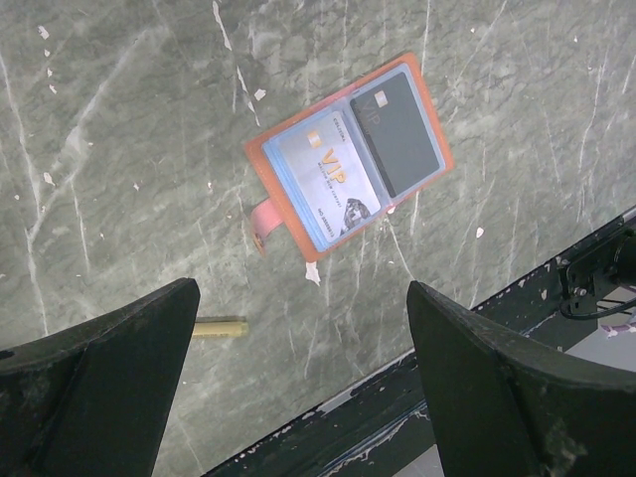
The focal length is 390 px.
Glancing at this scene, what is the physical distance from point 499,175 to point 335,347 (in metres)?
0.228

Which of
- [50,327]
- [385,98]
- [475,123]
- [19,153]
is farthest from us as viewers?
[475,123]

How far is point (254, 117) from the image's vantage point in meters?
0.275

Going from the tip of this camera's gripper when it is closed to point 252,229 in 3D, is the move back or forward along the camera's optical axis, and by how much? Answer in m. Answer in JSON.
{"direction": "forward", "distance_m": 0.140}

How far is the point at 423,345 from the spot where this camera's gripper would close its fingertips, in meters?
0.043

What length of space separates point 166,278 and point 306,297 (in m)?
0.109

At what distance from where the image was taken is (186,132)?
0.260 metres

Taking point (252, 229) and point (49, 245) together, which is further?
point (252, 229)

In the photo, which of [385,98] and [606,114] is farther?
[606,114]

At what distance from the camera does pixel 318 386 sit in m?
0.337

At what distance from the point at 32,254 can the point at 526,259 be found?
436 mm

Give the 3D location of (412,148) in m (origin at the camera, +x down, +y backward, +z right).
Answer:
(-0.076, -0.320, 0.079)

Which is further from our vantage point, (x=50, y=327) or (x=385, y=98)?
(x=385, y=98)

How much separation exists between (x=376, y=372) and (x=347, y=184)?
177mm

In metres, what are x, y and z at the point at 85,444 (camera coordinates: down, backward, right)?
(0.042, -0.079, -0.048)

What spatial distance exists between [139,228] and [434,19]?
284mm

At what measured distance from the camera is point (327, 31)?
0.936ft

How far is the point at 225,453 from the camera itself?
0.314 m

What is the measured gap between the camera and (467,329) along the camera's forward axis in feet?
0.307

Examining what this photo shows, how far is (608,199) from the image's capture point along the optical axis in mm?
451

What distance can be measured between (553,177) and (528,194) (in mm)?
39

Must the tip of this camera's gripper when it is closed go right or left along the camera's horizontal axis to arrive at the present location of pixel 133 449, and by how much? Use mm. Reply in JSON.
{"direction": "left", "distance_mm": 49}

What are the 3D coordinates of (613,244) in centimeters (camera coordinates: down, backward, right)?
(0.5, -45.0, 34.7)

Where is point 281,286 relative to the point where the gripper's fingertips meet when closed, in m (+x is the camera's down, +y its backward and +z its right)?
(0.017, -0.158, -0.029)

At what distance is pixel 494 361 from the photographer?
0.255ft

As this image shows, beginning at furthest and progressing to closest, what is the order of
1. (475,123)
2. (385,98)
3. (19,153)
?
(475,123) → (385,98) → (19,153)

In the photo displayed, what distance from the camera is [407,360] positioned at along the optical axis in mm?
371
